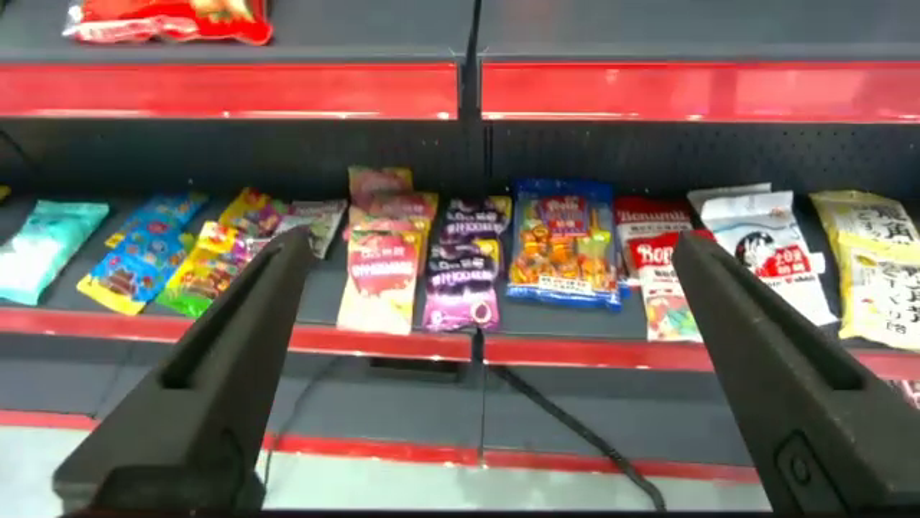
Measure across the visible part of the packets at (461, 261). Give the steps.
Real size ≈ 11.3 cm
Endpoints: (429, 258), (502, 267)
Size in the image = √((502 - 429)² + (267 - 258)²) = 74 px
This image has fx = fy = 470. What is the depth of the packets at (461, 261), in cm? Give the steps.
Depth = focal length · real size / size in the image = 470 · 11.3 / 74 = 71.8 cm
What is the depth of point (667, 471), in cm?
94.8
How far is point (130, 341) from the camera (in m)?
1.16
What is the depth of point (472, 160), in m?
0.78
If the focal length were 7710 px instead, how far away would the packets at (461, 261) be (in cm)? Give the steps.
Depth = focal length · real size / size in the image = 7710 · 11.3 / 74 = 1177.3 cm
